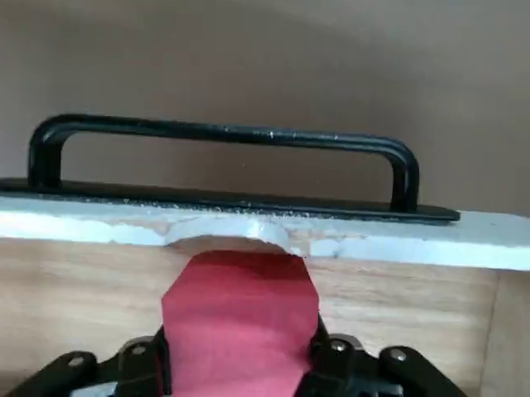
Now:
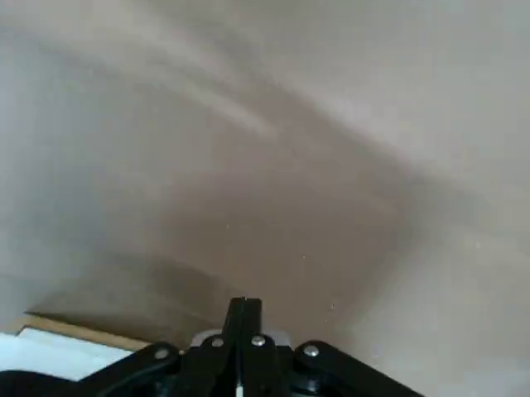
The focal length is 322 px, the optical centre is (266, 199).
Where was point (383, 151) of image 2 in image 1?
[352, 67]
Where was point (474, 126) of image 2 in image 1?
[414, 29]
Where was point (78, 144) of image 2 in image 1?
hidden
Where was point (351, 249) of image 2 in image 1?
[355, 164]
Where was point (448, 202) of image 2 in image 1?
[420, 98]
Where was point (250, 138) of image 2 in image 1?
[246, 81]
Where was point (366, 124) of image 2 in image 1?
[332, 48]
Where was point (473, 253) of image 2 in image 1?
[460, 142]
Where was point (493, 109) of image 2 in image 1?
[422, 13]
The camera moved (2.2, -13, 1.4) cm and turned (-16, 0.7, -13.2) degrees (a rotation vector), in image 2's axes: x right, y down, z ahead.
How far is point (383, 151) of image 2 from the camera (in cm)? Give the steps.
Match in image 1: (352, 67)
Lens distortion: small
With the camera's turn undone = (352, 67) rotated by (16, -0.7, 13.2) degrees = (405, -25)
Disparity in y = -25 − 151 = -176 px
Pixels from centre = -25 − 199 = -224 px
Depth = (focal length × move down − pixels from centre × move ahead) / disparity = (322 × (-13) − (-224) × 1.4) / (-176) = (-4186 − (-313.6)) / (-176) = -3872.4 / (-176) = 22.0 cm
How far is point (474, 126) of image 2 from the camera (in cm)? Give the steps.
Match in image 1: (414, 29)
Lens distortion: small
With the camera's turn undone = (414, 29) rotated by (16, -0.7, 13.2) degrees = (492, -57)
Disparity in y = -57 − 126 = -183 px
Pixels from centre = -57 − 199 = -256 px
Depth = (focal length × move down − pixels from centre × move ahead) / disparity = (322 × (-13) − (-256) × 1.4) / (-183) = (-4186 − (-358.4)) / (-183) = -3827.6 / (-183) = 20.9 cm
